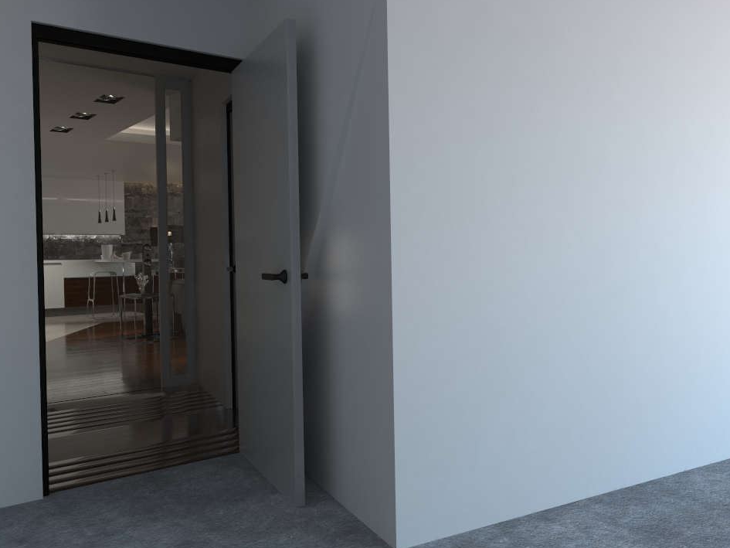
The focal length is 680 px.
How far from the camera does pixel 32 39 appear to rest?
10.4 feet

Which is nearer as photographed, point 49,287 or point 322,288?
point 322,288

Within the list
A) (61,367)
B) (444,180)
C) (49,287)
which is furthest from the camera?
(49,287)

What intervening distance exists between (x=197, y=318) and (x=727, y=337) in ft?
13.4

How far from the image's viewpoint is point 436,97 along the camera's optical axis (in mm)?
2469

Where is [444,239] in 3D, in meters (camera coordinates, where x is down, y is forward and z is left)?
(-0.13, 2.50, -0.29)

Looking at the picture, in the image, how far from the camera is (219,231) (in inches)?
194

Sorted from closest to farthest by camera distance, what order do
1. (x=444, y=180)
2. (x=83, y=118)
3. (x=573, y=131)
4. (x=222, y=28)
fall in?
(x=444, y=180), (x=573, y=131), (x=222, y=28), (x=83, y=118)

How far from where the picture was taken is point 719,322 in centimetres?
318

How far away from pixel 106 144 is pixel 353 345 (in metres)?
7.47

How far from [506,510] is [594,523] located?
1.12ft

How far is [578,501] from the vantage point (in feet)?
9.16

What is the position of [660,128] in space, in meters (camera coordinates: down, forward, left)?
(-0.67, 2.97, -1.35)

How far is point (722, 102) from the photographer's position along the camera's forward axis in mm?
3158

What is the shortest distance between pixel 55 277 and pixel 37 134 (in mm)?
10499

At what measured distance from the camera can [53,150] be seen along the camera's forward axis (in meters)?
9.74

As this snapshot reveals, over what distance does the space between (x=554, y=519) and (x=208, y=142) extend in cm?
375

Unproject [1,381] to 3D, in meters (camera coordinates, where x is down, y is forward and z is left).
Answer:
(0.45, 3.12, 1.53)

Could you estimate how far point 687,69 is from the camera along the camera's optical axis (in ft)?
9.99

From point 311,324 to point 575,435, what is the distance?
4.20 ft

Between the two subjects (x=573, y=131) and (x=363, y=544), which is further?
(x=573, y=131)

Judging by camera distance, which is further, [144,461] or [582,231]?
[144,461]

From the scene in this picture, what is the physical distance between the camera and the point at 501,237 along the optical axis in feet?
8.55
